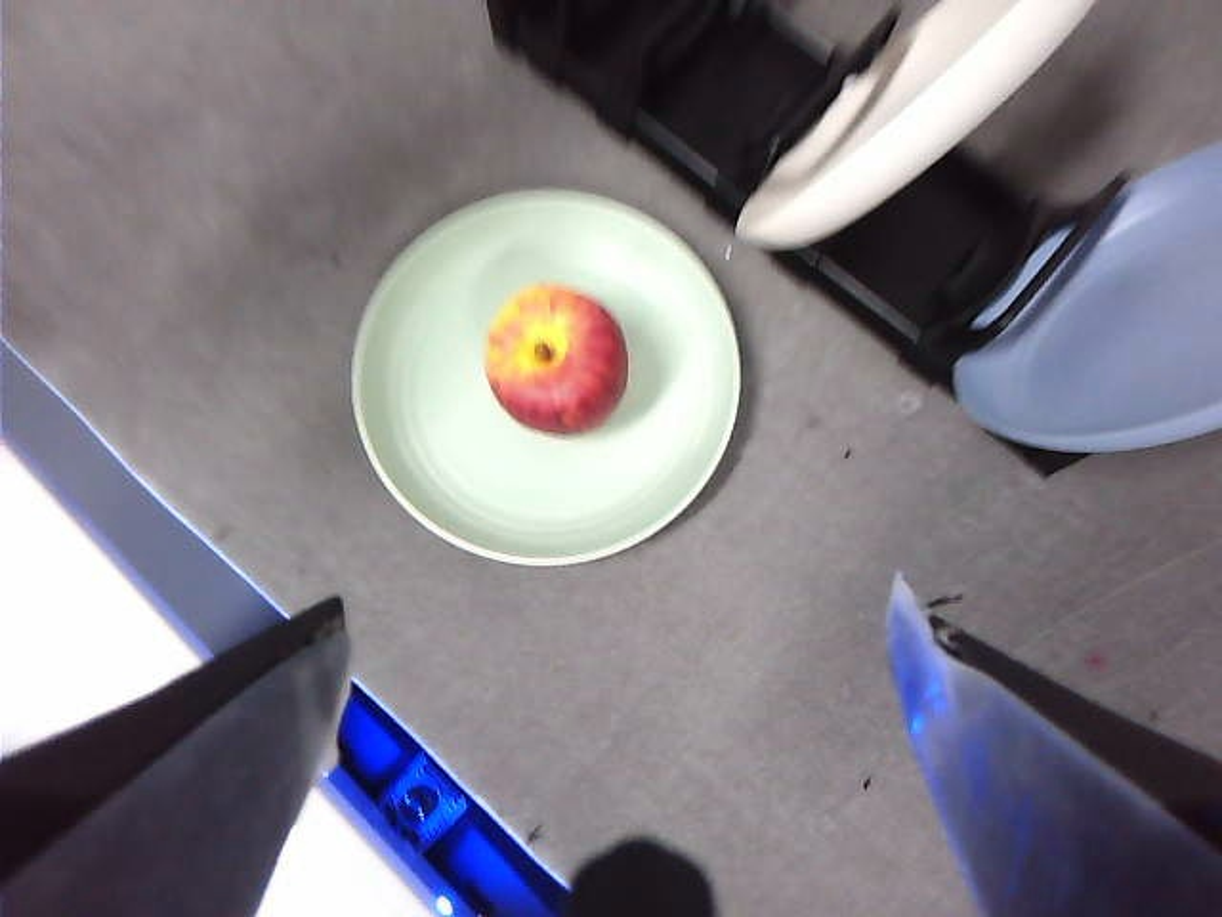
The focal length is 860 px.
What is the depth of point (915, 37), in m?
0.354
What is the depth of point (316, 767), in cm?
11.8
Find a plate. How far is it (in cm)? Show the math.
Location: (520, 495)
Edge pixels: (354, 377), (739, 377)
Size in pixels = 739 - 354 = 385 px
True size ≈ 19.9 cm
Depth = focal length * true size / size in pixels = 860 * 19.9 / 385 = 44.5 cm
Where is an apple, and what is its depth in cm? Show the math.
Location: (558, 354)
Edge pixels: (485, 350), (628, 368)
Size in pixels = sqrt((628 - 485)^2 + (368 - 350)^2) = 144 px
True size ≈ 6.8 cm
Depth = focal length * true size / size in pixels = 860 * 6.8 / 144 = 40.6 cm
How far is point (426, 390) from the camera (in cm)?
46.1
